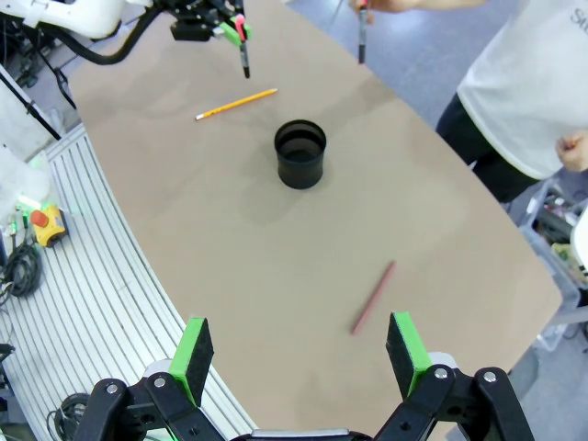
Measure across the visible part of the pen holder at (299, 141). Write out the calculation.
Real size: about 12.1 cm
Edge pixels: (299, 119), (299, 188)
Apparent size = 188 - 119 = 69 px
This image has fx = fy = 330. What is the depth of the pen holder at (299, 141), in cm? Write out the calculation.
Depth = focal length * real size / apparent size = 330 * 12.1 / 69 = 57.9 cm
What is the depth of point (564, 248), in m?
1.291
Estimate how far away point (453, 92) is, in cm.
183.6
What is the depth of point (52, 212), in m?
0.685
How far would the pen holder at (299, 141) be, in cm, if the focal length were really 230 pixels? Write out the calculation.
Depth = focal length * real size / apparent size = 230 * 12.1 / 69 = 40.3 cm
